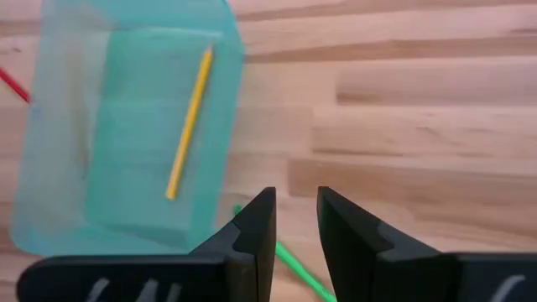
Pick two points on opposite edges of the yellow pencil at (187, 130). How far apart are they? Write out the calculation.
Physical size ≈ 17.2 cm
Opposite edges: (169, 198), (210, 46)
Size in pixels = √((210 − 169)² + (198 − 46)²) = 157 px
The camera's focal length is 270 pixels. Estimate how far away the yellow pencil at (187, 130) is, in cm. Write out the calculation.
Distance = focal length × physical size / size in pixels = 270 × 17.2 / 157 = 29.6 cm
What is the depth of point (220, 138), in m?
0.291
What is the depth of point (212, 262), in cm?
3.4
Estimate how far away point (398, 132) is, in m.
0.255
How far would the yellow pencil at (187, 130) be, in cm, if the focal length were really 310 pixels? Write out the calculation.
Distance = focal length × physical size / size in pixels = 310 × 17.2 / 157 = 34.0 cm
